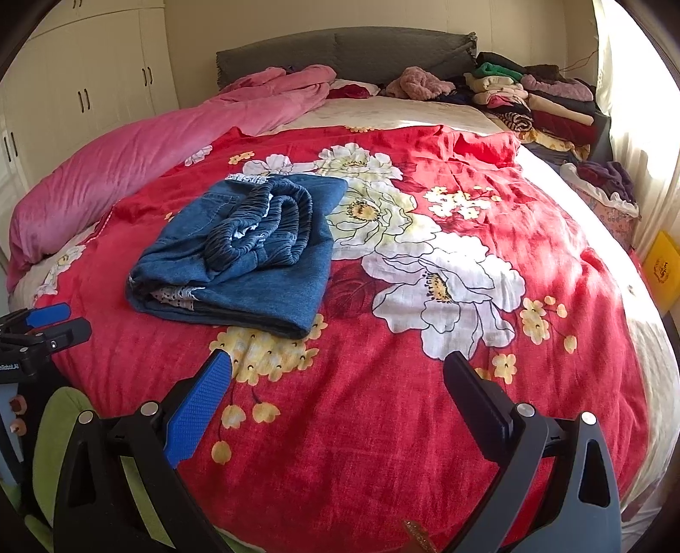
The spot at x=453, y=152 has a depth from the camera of 447 mm.
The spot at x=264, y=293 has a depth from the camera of 194 mm.
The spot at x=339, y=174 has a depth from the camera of 378 mm.
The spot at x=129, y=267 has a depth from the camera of 264 mm.
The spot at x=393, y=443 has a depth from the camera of 130 mm.
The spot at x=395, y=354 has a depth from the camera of 171 mm.
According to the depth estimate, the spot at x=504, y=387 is 142 mm from the camera.
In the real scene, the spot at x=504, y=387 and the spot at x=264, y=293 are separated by 189 mm, point to point.
